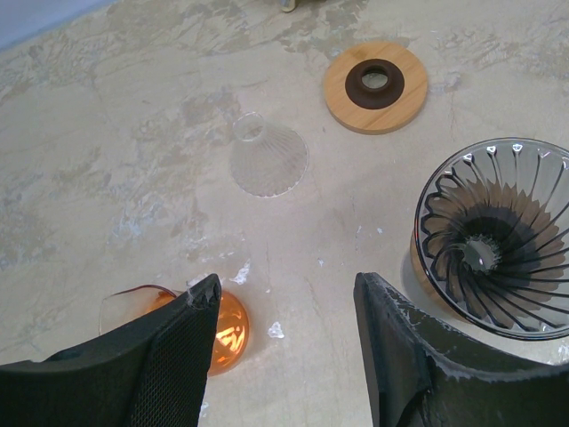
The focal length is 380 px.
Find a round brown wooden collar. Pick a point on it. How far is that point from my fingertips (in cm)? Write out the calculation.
Where the fingertips would meet: at (295, 282), depth ~ 14.8 cm
Round brown wooden collar: at (373, 110), depth ~ 43.8 cm
Ahead = object depth - fingertip depth = 43.8 - 14.8 = 29.0 cm
Right of the fingertips ~ 7.5 cm
Down from the fingertips ~ -14.7 cm
Total distance = sqrt(ahead**2 + right**2 + down**2) = sqrt(29.0**2 + 7.5**2 + (-14.7)**2) = 33.4 cm
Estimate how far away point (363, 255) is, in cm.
40.7
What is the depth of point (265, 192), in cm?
43.9
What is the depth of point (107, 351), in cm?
7.5
